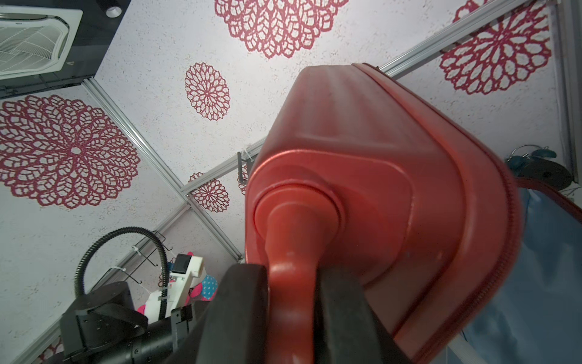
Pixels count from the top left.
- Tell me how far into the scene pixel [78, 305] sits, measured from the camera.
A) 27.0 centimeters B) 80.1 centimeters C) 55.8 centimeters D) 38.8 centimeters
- A) 27.0 centimeters
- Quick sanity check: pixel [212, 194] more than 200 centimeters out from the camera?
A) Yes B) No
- B) No
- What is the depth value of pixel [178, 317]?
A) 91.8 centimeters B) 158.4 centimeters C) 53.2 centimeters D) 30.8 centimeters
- D) 30.8 centimeters
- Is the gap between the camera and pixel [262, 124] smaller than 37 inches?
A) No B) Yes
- B) Yes
